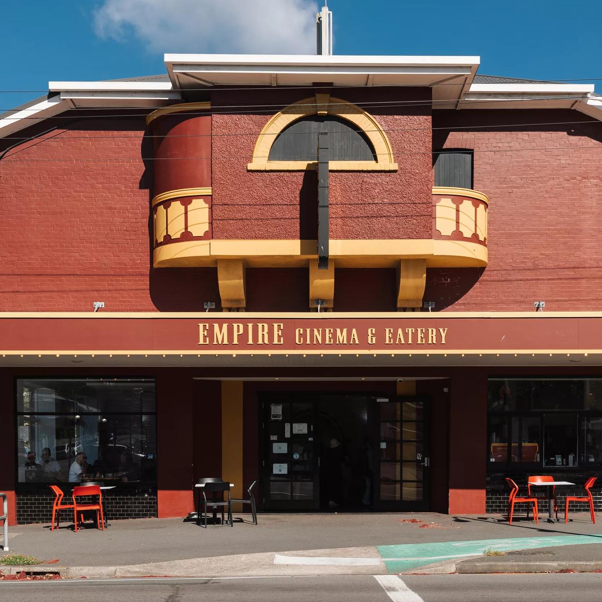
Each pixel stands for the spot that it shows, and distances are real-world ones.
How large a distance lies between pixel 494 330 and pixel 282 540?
18.1 feet

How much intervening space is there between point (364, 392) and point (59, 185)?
27.0 feet

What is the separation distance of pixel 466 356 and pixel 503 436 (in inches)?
115

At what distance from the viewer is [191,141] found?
51.5 ft

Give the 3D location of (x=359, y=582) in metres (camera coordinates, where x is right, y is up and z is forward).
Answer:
(0.83, -3.99, 10.45)

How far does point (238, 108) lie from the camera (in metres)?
15.4

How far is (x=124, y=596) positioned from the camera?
968 cm

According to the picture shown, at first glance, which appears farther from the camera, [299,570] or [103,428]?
[103,428]

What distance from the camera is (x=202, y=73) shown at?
14934mm

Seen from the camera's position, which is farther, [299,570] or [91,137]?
[91,137]

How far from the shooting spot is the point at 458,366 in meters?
15.8

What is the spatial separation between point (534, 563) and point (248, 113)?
10.1m

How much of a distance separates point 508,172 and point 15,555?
12425mm

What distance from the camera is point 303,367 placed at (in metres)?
16.0

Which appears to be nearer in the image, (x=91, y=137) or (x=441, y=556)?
(x=441, y=556)

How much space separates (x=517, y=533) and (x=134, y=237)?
9911 mm

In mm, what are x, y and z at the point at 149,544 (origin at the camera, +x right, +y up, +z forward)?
(-2670, -4292, 13021)

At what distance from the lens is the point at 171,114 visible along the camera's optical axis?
15853 millimetres

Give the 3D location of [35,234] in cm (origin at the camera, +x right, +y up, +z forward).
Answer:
(-582, 146, 1612)

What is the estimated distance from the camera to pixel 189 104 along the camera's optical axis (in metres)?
15.6

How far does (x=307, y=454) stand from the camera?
16.7 meters
